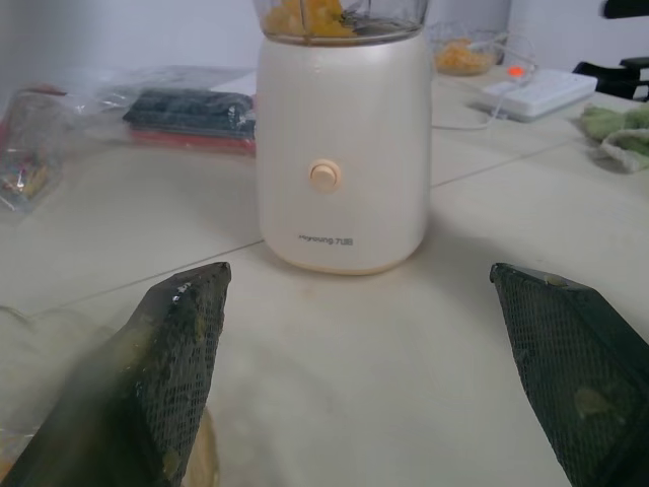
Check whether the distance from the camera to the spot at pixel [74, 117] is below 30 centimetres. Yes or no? No
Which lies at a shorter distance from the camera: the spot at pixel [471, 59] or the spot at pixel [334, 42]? spot at pixel [334, 42]
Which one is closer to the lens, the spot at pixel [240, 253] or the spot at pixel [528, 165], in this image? spot at pixel [240, 253]
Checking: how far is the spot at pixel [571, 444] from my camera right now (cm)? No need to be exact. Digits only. 7
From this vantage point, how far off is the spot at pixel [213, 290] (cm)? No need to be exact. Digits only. 9
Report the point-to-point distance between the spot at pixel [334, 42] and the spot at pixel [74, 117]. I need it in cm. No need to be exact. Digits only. 38
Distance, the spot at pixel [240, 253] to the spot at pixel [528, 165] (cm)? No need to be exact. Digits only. 32
